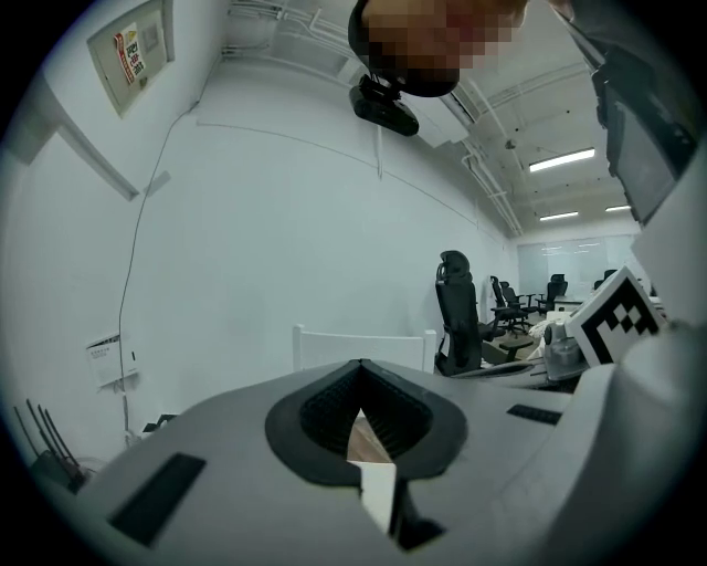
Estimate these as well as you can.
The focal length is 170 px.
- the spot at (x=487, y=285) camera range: 8.7 ft
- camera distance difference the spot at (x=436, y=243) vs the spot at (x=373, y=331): 1.7 ft
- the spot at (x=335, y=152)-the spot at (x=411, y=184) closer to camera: the spot at (x=335, y=152)
